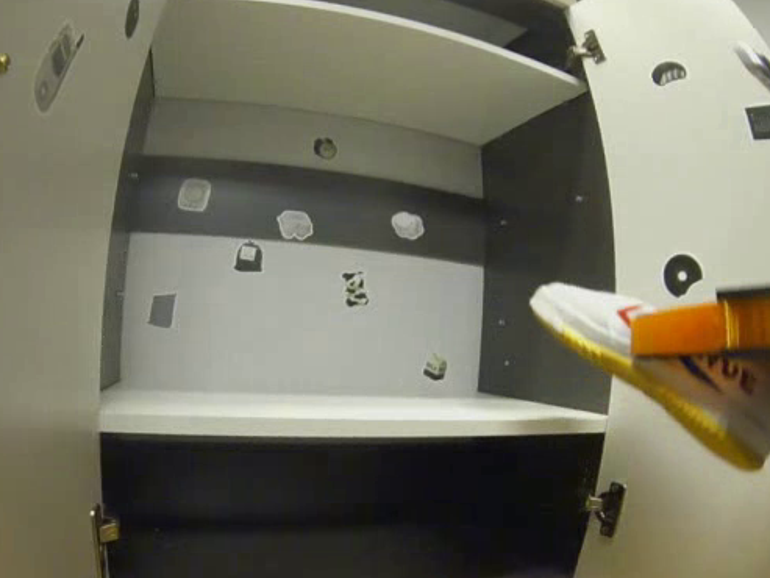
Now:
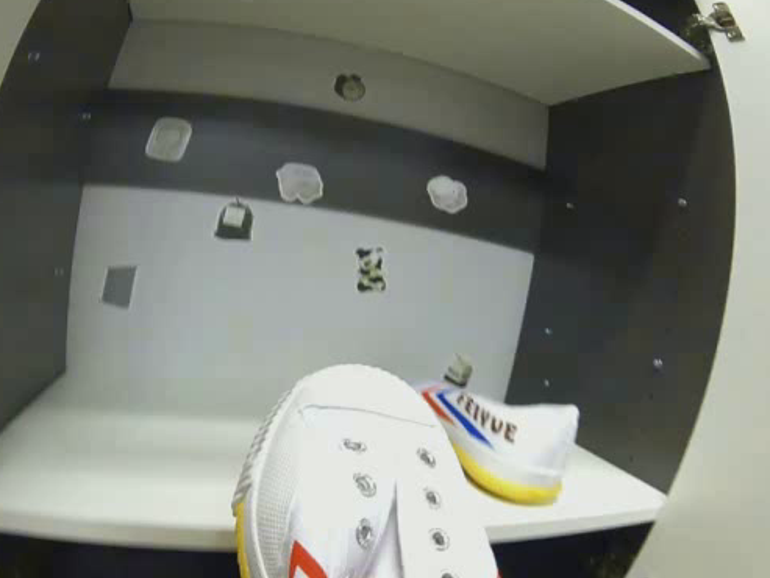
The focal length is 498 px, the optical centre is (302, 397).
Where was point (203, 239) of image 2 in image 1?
[226, 272]
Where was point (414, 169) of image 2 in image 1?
[381, 208]
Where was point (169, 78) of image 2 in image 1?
[189, 147]
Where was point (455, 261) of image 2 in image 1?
[421, 277]
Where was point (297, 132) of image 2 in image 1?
[289, 185]
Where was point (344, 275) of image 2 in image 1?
[335, 295]
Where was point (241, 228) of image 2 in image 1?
[254, 262]
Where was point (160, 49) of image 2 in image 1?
[180, 123]
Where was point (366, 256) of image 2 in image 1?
[350, 279]
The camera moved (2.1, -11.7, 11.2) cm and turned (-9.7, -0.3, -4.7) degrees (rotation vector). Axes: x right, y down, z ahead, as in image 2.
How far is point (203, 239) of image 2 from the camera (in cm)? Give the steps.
Same point in image 1: (226, 272)
Lens distortion: too large to triangulate
Estimated depth ≈ 48.5 cm
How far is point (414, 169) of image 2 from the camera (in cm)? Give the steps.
Same point in image 1: (381, 208)
Lens distortion: too large to triangulate
Estimated depth ≈ 49.0 cm
